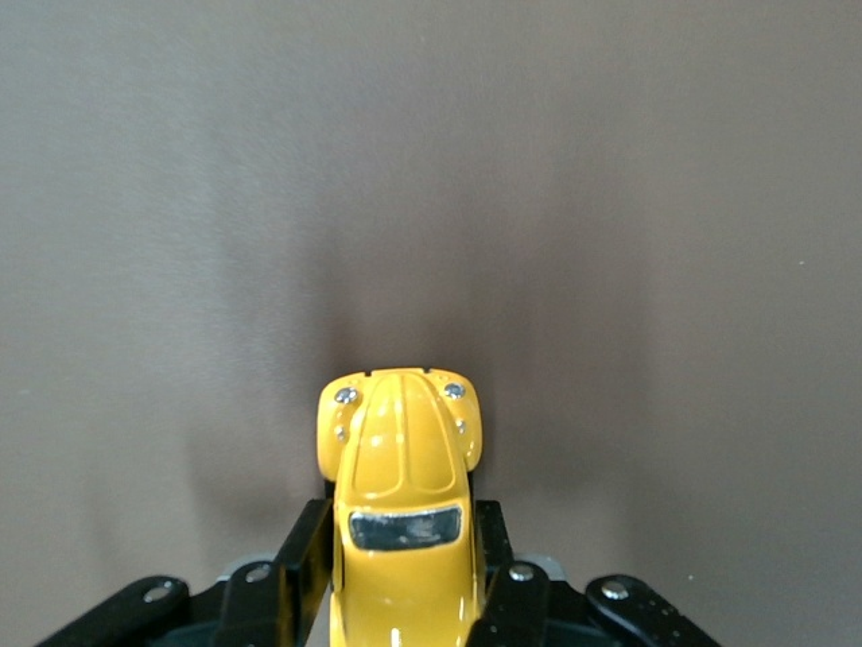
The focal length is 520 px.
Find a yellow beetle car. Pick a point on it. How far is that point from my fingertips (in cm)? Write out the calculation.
Where the fingertips would meet: at (402, 526), depth: about 16.4 cm
Yellow beetle car: at (399, 430), depth: about 14.5 cm
Ahead = object depth - fingertip depth = 14.5 - 16.4 = -1.9 cm
Right of the fingertips: about 0.0 cm
Down from the fingertips: about -3.4 cm
Total distance = sqrt(ahead^2 + right^2 + down^2) = sqrt((-1.9)^2 + 0.0^2 + (-3.4)^2) = 3.9 cm
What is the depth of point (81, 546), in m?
0.16
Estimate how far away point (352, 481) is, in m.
0.14
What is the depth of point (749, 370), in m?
0.18
